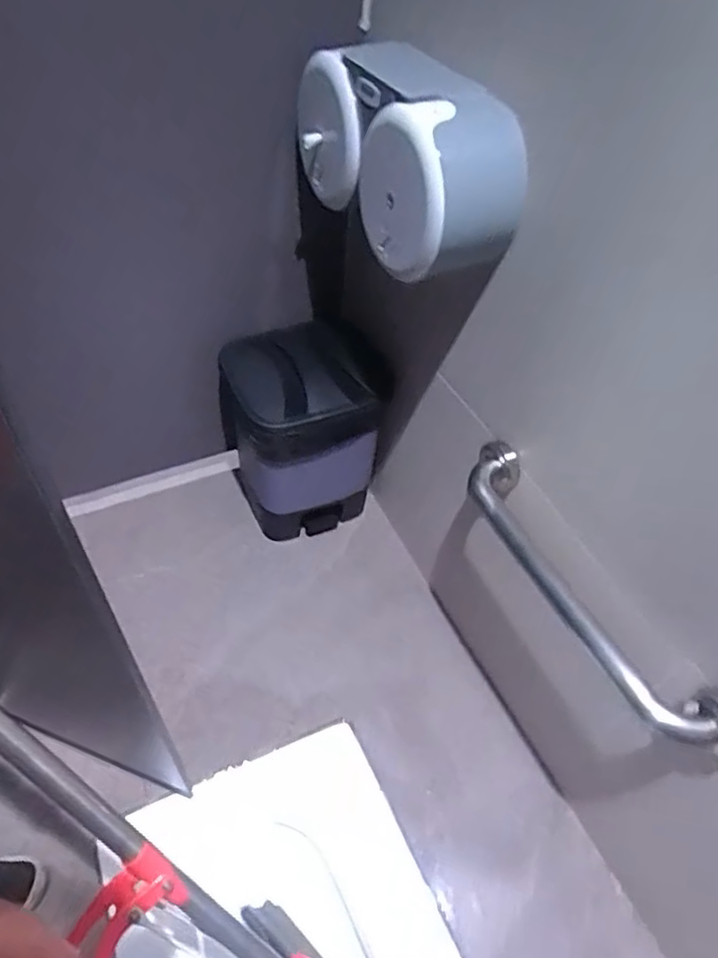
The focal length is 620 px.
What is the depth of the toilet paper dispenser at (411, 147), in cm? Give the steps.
Endpoints: (405, 42), (406, 284)
Physical span: about 31.0 cm
Apparent span = sqrt((406 - 405)^2 + (284 - 42)^2) = 242 px
Depth = focal length * physical span / apparent span = 620 * 31.0 / 242 = 79.4 cm
